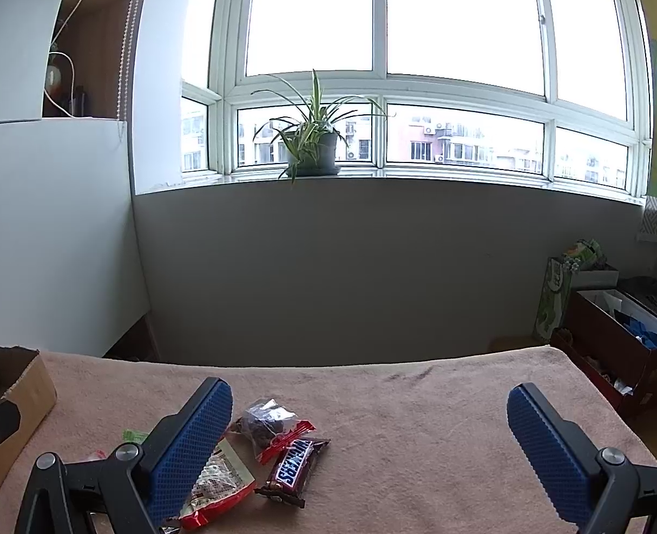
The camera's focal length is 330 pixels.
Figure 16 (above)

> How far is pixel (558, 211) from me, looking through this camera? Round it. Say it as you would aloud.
seventy-three centimetres
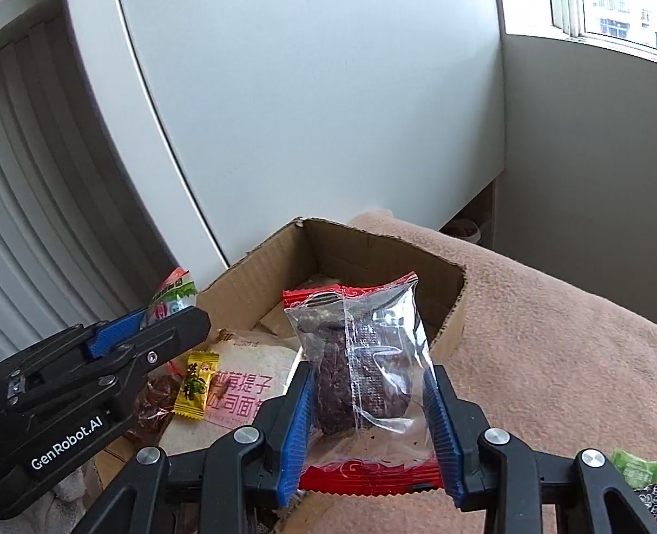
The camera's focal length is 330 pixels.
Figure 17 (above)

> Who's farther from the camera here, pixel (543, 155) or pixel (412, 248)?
pixel (543, 155)
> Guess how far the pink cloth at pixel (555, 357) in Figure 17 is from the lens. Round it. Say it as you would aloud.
nineteen centimetres
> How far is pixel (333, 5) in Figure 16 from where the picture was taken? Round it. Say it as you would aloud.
one hundred twenty-three centimetres
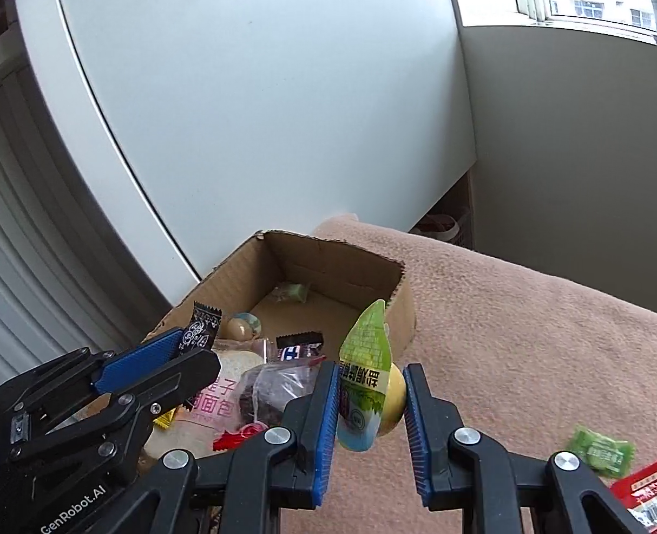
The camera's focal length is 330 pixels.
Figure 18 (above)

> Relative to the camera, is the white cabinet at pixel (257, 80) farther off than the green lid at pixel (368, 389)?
yes
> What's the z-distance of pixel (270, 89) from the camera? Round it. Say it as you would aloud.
thirty-two centimetres
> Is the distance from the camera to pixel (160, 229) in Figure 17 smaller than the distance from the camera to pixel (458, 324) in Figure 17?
no
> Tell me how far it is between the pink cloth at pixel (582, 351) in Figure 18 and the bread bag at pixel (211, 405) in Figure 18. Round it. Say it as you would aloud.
twenty-six centimetres
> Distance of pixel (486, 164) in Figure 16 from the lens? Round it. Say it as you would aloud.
one hundred forty-six centimetres
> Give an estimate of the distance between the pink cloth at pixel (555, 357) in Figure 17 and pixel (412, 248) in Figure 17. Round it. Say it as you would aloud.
thirteen centimetres
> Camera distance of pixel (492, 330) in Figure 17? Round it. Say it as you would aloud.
twenty-three centimetres
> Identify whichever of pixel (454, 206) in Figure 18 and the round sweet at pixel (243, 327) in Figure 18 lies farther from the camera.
pixel (454, 206) in Figure 18
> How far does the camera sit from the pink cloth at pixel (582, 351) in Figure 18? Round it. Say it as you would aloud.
eighteen centimetres
